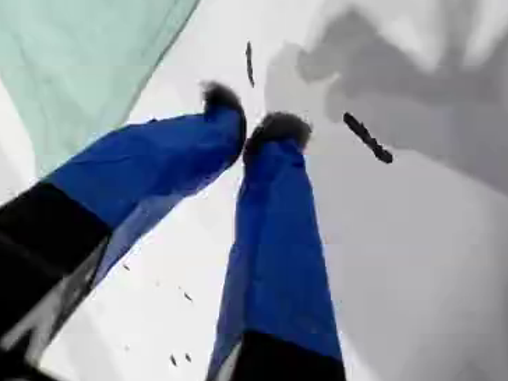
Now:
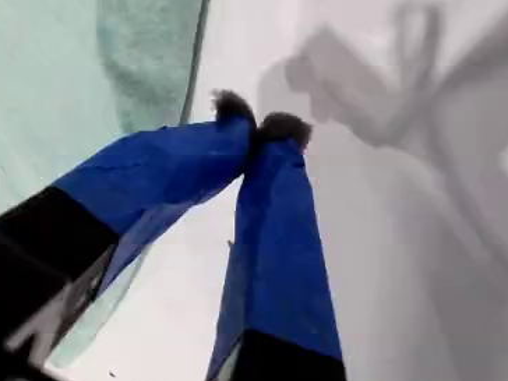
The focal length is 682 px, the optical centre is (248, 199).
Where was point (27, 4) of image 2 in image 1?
out of view
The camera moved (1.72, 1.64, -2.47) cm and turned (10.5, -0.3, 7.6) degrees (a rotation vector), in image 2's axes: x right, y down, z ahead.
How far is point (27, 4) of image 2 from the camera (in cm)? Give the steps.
Same point in image 1: out of view, so can't triangulate
Depth by eye ≈ 29.3 cm
